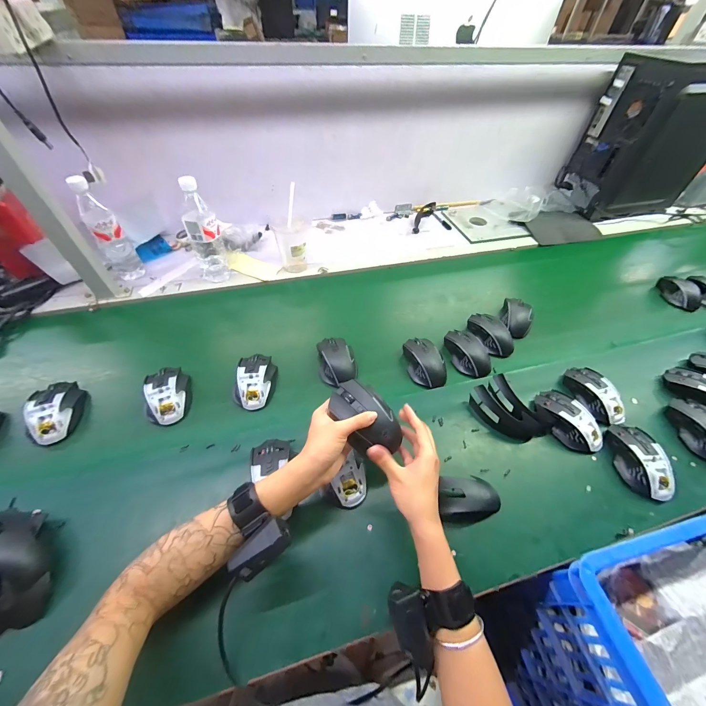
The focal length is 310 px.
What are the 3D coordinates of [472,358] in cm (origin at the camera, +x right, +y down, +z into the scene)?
(23.3, 1.2, 59.9)

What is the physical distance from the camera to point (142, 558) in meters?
0.341

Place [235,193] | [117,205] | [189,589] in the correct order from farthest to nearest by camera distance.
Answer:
1. [235,193]
2. [117,205]
3. [189,589]

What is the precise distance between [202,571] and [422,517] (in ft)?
0.857

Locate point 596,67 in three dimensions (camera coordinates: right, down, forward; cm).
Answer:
(66.8, -78.4, 84.0)

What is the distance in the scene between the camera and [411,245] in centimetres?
89.9

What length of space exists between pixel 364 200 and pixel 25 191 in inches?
30.58

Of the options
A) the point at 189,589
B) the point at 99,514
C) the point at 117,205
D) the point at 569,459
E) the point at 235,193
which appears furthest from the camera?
the point at 235,193

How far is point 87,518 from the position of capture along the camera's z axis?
434 mm

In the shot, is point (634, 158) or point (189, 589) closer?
point (189, 589)

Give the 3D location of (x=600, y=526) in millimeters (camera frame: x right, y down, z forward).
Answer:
(358, 251, 441)

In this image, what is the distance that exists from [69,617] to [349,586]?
0.342 m

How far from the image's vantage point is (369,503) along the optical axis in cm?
44.7

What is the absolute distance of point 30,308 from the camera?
2.305 feet

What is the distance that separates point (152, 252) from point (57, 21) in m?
0.459

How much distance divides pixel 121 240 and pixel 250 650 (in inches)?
31.67

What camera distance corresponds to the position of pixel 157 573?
33.3 cm

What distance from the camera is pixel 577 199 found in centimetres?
104.0

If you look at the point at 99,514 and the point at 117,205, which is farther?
the point at 117,205

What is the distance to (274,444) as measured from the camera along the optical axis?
0.481 metres

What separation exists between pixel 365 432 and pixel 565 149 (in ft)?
3.810

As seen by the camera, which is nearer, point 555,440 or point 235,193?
point 555,440

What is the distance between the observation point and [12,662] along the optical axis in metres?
0.341
